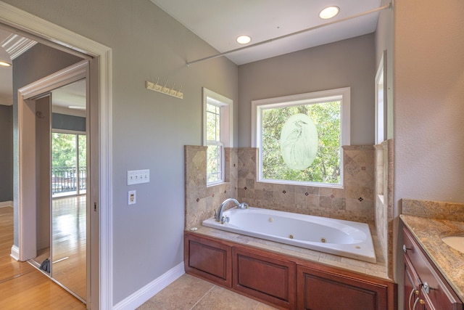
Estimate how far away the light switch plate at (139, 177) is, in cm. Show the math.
Edge pixels: (127, 178), (149, 176)
Actual span ≈ 20.4 cm
Apparent span = √((149 - 127)² + (178 - 176)²) = 22 px
Focal length ≈ 210 px
Distance from the camera = focal length · actual span / apparent span = 210 · 20.4 / 22 = 194.7 cm
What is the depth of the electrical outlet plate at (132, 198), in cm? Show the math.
Edge pixels: (131, 190), (131, 204)
Actual span ≈ 12.5 cm
Apparent span = 204 - 190 = 14 px
Distance from the camera = focal length · actual span / apparent span = 210 · 12.5 / 14 = 187.5 cm
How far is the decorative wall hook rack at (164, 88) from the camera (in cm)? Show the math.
Edge pixels: (145, 83), (183, 95)
Actual span ≈ 39.8 cm
Apparent span = √((183 - 145)² + (95 - 83)²) = 40 px
Distance from the camera = focal length · actual span / apparent span = 210 · 39.8 / 40 = 208.9 cm
